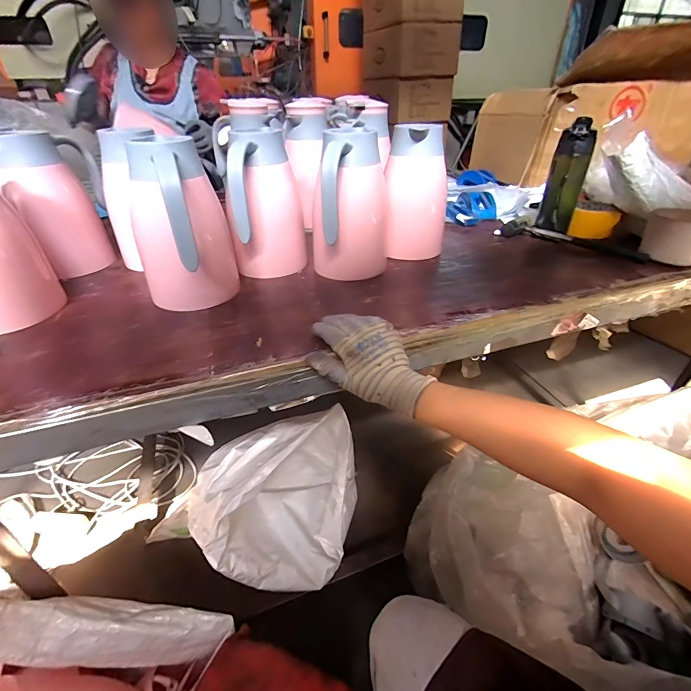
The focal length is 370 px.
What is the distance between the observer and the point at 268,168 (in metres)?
0.598

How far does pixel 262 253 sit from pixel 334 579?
2.322 feet

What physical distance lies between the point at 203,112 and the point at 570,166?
122.8 cm

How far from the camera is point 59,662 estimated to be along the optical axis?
45.9 cm

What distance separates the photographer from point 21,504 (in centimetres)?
105.7

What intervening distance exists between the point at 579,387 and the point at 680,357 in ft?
1.723

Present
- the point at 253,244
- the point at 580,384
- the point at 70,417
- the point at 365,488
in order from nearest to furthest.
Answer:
1. the point at 70,417
2. the point at 253,244
3. the point at 365,488
4. the point at 580,384

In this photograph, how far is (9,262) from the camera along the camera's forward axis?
1.726 ft

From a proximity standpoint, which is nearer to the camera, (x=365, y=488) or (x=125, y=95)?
(x=365, y=488)

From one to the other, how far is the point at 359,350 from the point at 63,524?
109.4 centimetres

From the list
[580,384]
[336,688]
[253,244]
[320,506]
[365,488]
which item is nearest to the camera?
[336,688]

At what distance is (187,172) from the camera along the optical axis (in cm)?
49.9

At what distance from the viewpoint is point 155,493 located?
110.6 cm

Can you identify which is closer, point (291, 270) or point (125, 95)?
point (291, 270)

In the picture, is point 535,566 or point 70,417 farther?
point 535,566

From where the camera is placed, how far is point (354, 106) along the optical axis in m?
0.810

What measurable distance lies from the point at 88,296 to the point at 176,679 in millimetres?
625

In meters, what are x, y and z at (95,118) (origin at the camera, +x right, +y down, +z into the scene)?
(-0.903, -0.819, 1.338)

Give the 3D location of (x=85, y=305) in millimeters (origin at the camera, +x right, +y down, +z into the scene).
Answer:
(-407, -63, 581)

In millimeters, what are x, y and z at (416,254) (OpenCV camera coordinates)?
(143, -183, 744)

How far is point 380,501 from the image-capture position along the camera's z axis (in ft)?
3.551

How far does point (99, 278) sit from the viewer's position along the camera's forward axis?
675mm

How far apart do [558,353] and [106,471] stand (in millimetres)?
1347
